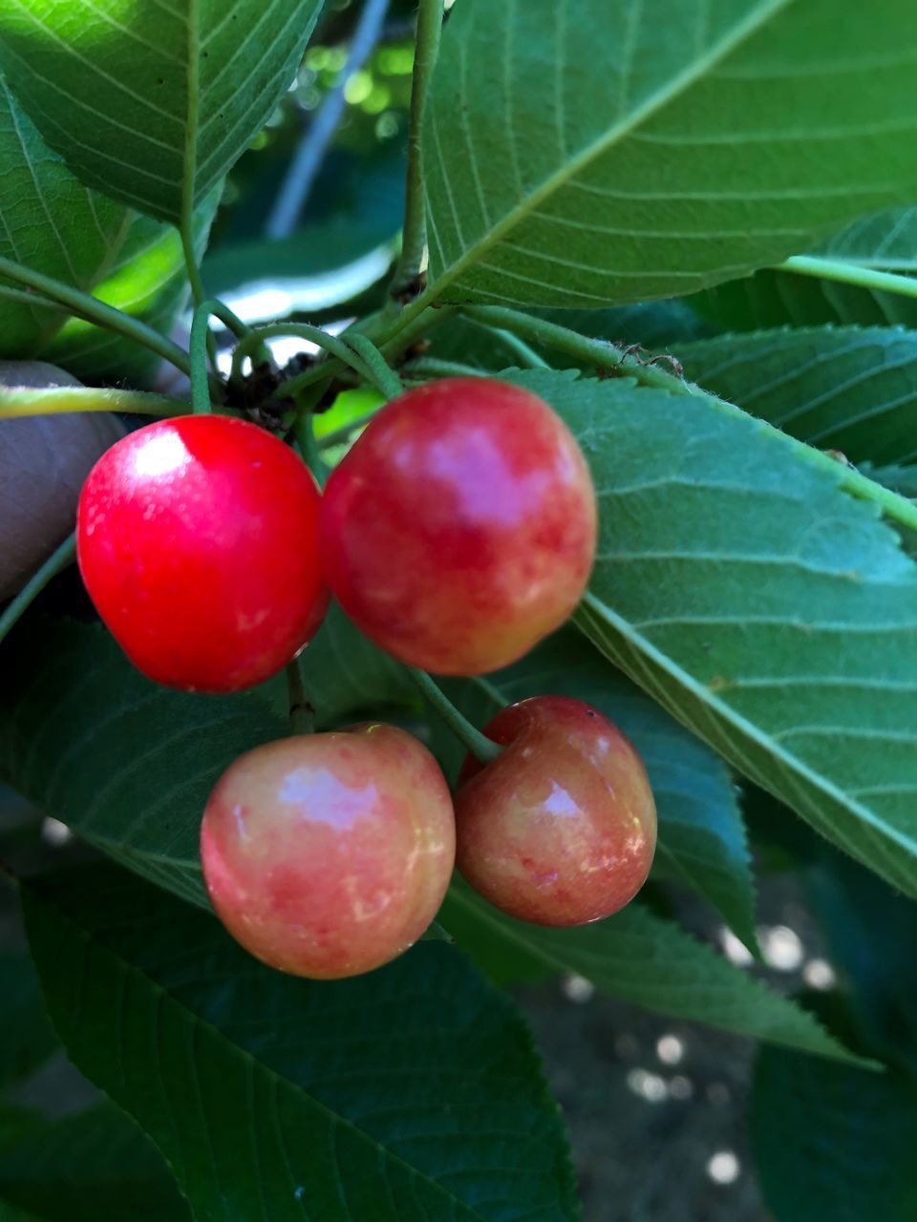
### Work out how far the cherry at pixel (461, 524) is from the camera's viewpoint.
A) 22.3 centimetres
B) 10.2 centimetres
B) 10.2 centimetres

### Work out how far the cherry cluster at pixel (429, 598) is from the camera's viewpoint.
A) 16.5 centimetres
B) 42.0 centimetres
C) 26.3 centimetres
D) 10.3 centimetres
D) 10.3 centimetres

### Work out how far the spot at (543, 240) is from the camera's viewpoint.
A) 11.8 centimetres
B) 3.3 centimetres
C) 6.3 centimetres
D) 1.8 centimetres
A) 11.8 centimetres

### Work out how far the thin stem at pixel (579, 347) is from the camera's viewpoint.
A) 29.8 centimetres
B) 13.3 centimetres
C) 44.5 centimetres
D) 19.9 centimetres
B) 13.3 centimetres

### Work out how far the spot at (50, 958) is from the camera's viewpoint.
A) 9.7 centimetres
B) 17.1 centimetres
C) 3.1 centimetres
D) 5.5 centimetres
B) 17.1 centimetres

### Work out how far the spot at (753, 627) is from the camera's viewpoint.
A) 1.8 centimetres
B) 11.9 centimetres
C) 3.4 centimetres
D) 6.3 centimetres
B) 11.9 centimetres

